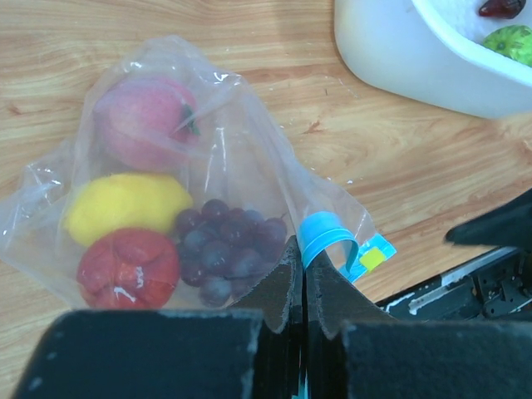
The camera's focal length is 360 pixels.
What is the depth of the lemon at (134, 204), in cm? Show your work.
True span ≈ 8.4 cm
Edges: (65, 215), (190, 196)
Span in pixels = √((190 - 65)² + (215 - 196)²) = 126 px
Distance = focal length × true span / span in pixels = 360 × 8.4 / 126 = 24.0 cm
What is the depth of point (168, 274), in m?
0.23
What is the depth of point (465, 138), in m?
0.48
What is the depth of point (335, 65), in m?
0.41
